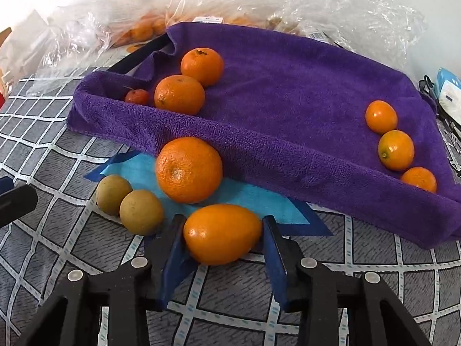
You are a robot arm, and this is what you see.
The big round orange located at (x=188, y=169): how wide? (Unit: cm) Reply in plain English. Probably around 3.9 cm.
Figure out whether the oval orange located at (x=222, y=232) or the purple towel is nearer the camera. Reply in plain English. The oval orange is in front.
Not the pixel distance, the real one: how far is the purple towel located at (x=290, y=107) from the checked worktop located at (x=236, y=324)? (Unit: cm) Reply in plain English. Looks like 17.3 cm.
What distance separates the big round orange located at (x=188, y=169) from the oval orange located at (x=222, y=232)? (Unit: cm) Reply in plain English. Looks like 3.9 cm.
